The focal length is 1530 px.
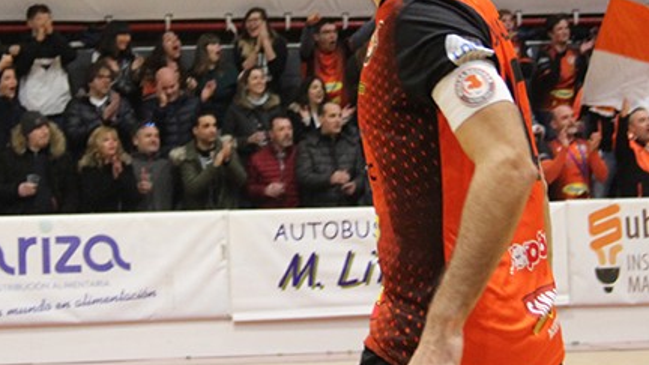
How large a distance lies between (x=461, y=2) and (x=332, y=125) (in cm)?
1314

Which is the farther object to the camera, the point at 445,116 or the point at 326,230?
the point at 326,230

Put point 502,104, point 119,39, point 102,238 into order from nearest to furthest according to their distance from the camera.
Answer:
point 502,104 → point 102,238 → point 119,39

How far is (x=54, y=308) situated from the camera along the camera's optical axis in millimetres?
14976

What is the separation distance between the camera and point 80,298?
49.3ft

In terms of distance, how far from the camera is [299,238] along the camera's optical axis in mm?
15549

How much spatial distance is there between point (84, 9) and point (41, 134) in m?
3.95

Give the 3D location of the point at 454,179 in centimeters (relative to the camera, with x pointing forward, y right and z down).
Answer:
(342, 29, -1)

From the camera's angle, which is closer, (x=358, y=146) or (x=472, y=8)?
(x=472, y=8)

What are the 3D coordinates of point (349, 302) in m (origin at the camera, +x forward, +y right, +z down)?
(15.65, 0.25, 1.23)

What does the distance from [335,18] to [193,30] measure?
6.34 ft

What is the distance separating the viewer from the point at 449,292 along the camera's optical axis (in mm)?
3243

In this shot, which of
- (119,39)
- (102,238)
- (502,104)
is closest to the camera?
(502,104)

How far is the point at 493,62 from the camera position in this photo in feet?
10.9

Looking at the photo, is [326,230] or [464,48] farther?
[326,230]

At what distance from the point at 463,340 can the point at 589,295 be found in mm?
12894

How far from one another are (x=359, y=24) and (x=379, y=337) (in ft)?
55.1

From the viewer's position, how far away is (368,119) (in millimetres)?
3550

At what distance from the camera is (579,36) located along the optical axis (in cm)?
2046

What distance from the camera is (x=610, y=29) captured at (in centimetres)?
1837

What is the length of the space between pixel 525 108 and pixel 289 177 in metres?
13.0

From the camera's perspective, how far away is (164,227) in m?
15.3

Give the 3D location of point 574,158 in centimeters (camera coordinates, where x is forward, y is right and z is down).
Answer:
(1661, 273, -26)
